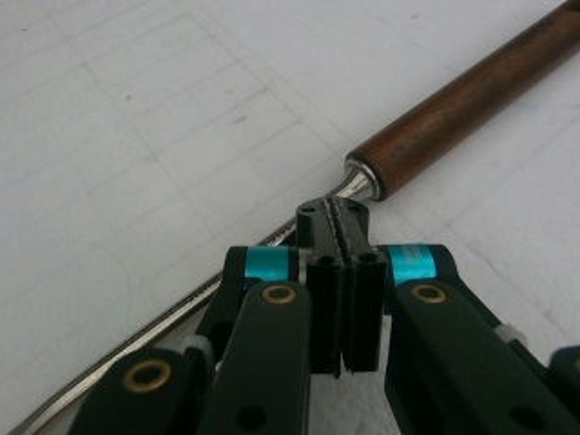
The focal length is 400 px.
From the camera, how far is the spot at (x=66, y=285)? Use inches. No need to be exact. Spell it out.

four inches

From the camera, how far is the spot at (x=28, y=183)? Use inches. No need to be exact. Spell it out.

five inches

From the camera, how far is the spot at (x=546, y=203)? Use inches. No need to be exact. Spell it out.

five inches

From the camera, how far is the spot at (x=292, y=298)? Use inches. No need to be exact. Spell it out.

three inches

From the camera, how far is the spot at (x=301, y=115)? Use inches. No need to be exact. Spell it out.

five inches

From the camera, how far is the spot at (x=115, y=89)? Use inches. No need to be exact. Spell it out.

six inches

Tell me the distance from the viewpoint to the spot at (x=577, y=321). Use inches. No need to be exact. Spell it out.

four inches

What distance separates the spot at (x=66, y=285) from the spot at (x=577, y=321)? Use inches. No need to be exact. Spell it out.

five inches

